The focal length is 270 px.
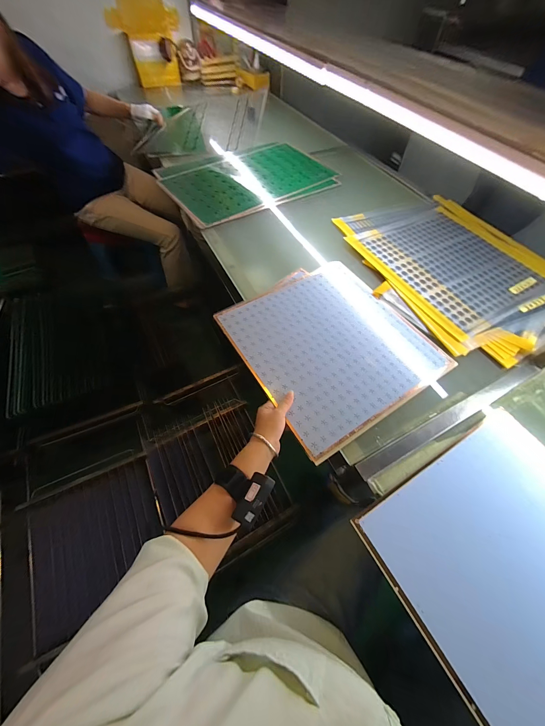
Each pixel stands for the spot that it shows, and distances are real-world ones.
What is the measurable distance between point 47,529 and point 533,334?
4.670 ft

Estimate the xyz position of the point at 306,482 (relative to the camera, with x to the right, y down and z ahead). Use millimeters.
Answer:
(127, 446, 1006)

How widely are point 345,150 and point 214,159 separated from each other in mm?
518

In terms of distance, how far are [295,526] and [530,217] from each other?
1.220m

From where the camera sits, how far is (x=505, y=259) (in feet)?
2.457

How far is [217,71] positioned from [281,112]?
1.357ft

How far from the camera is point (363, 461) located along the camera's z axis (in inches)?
19.09

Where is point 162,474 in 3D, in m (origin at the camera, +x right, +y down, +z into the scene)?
(-0.329, 0.334, 0.812)

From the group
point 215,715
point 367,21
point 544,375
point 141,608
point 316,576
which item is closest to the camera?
point 215,715

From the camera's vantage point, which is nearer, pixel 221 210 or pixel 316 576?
pixel 316 576

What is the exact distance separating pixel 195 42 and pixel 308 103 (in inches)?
26.73

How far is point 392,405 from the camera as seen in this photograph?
1.751ft

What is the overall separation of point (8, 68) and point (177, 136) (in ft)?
1.706

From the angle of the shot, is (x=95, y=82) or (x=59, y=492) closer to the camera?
(x=59, y=492)

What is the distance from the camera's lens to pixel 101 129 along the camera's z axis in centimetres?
122.0

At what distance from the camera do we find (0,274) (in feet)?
3.393

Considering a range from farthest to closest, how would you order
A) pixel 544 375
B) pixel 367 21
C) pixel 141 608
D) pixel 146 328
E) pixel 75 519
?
1. pixel 367 21
2. pixel 146 328
3. pixel 75 519
4. pixel 544 375
5. pixel 141 608

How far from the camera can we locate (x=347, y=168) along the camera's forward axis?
1018 millimetres

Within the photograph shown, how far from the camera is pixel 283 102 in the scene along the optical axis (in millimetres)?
1455

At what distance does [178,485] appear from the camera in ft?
2.553

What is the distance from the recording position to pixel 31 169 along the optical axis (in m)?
1.050

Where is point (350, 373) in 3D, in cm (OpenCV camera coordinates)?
(16.4, 2.2, 57.2)

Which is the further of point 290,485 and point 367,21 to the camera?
point 367,21
